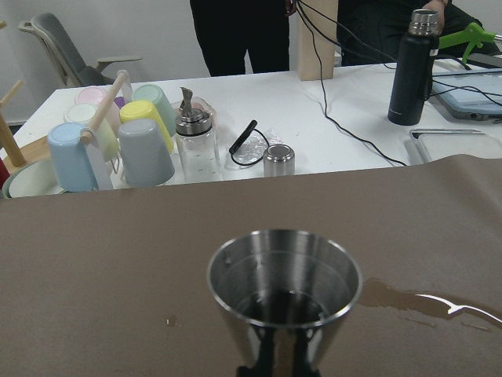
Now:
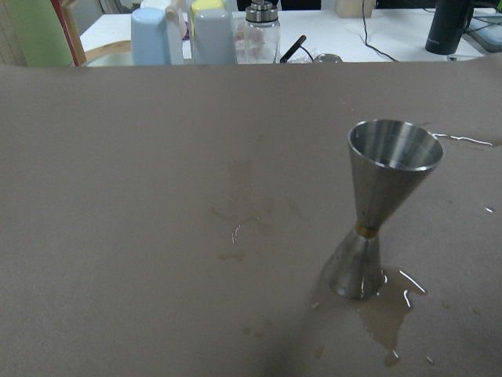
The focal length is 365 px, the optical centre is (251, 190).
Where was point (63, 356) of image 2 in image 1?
out of view
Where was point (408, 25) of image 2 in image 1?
[370, 86]
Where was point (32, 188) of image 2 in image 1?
out of view
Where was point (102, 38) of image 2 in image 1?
[47, 124]
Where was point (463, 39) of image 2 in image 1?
[427, 103]
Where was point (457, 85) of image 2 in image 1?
[410, 206]
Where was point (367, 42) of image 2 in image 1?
[327, 114]
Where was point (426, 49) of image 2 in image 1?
[388, 118]
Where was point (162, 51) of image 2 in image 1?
[86, 170]
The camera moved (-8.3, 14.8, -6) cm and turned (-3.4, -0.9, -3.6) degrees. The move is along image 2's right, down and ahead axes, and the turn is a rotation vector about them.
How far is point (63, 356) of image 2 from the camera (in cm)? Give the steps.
Same point in image 1: out of view, so can't triangulate
Depth by eye ≈ 21.9 cm
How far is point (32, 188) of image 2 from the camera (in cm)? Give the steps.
Same point in image 1: out of view, so can't triangulate
Depth by eye ≈ 33.6 cm
